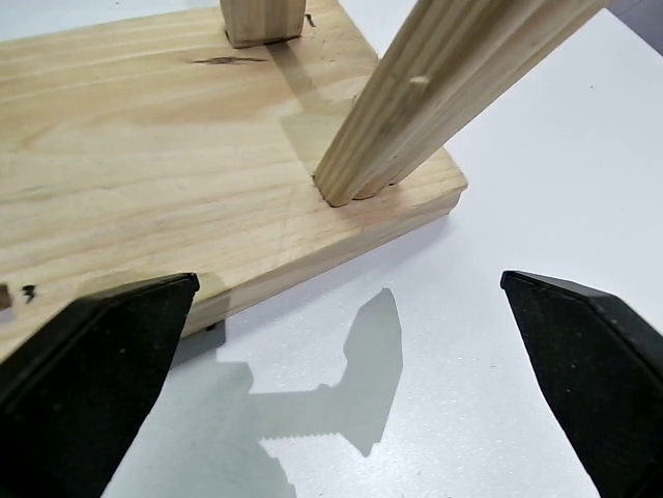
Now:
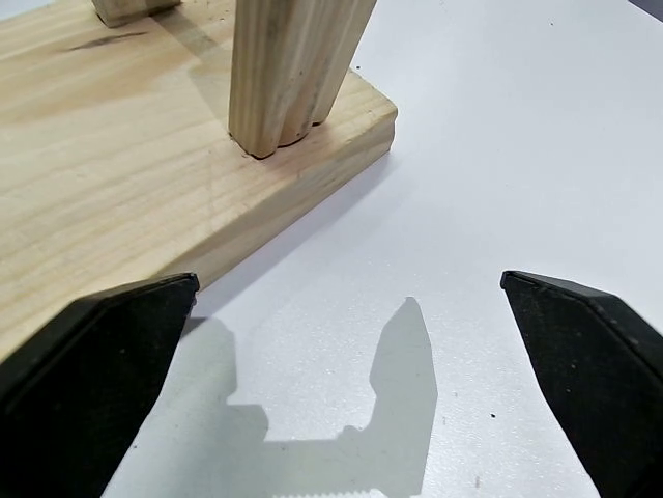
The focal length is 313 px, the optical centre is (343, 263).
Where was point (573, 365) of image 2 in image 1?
on the gripper
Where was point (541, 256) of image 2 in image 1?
hidden
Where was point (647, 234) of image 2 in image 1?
hidden
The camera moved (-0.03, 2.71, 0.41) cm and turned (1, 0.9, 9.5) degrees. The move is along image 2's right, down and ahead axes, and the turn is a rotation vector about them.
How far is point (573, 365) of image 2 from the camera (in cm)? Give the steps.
Same point in image 1: it moves with the camera, so can't triangulate
Depth by eye ≈ 6.8 cm
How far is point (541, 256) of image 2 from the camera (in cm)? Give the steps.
Same point in image 1: hidden, so can't triangulate
Depth by eye ≈ 15.1 cm
